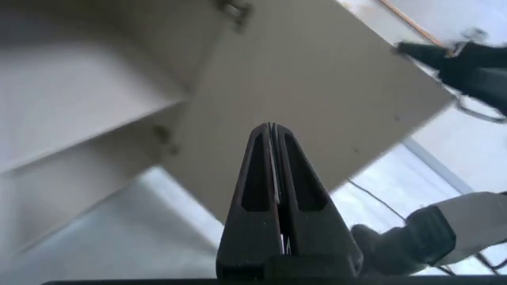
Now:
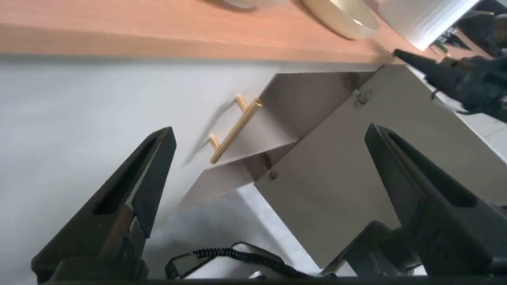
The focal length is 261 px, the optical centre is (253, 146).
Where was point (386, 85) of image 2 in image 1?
out of view
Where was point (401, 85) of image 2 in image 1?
out of view
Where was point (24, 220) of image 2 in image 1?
out of view
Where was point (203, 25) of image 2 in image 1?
out of view
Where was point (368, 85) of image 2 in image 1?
out of view
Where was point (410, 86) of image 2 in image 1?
out of view
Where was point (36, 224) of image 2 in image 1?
out of view
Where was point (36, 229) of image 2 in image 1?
out of view
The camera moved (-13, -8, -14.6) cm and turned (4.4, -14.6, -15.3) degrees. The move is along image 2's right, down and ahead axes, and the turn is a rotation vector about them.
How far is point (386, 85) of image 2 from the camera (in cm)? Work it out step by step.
Same point in image 1: out of view, so can't triangulate
Estimated depth ≈ 59.3 cm
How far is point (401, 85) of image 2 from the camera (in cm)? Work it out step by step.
Same point in image 1: out of view, so can't triangulate
Estimated depth ≈ 57.6 cm
